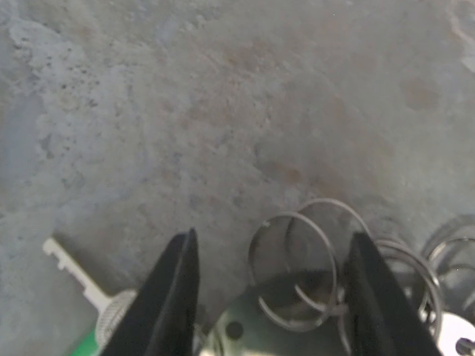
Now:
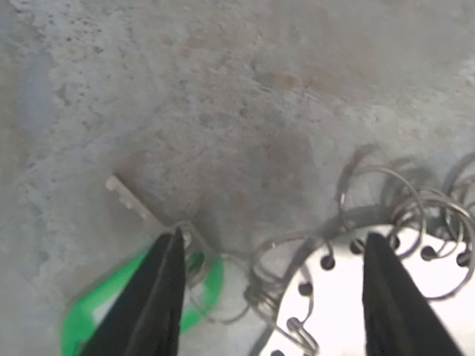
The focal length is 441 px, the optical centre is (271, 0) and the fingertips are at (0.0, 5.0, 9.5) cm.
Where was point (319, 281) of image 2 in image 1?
out of view
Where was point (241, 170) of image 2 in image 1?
[225, 266]
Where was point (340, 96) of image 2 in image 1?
[348, 202]
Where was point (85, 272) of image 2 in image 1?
[36, 349]
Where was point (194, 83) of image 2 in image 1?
[189, 159]
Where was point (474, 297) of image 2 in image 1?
out of view
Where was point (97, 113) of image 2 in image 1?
[80, 173]
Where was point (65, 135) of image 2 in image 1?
[41, 190]
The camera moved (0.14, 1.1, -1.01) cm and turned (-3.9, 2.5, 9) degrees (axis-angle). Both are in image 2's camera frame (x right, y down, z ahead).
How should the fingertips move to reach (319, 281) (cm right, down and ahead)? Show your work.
Same point in image 1: out of view, so can't triangulate
Estimated depth ≈ 12.2 cm
Right of the camera ≈ 1.3 cm
Down from the camera ≈ 7.3 cm
Offset = (right, down, depth) - fingertips = (1.3, 7.3, 12.2) - (0.0, 5.0, 9.5) = (1.3, 2.3, 2.7) cm
Between the fingers? no
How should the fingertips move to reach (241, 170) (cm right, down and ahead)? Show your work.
Same point in image 1: (225, 266)
Lens distortion: small
Without the rotation = (225, 266) rotated by (3.9, -2.5, -9) degrees = (246, 233)
Disparity in y = 233 - 170 = 63 px
Pixels from centre = 233 - 0 = 233 px
Depth = (focal length * move down - pixels from centre * move ahead) / disparity = (441 * 1.1 - 233 * (-1.01)) / 63 = (485.1 - (-235.33)) / 63 = 720.43 / 63 = 11.4 cm
Right of the camera ≈ -0.8 cm
Down from the camera ≈ 4.1 cm
Offset = (right, down, depth) - fingertips = (-0.8, 4.1, 11.4) - (0.0, 5.0, 9.5) = (-0.8, -0.9, 1.9) cm
Between the fingers? no
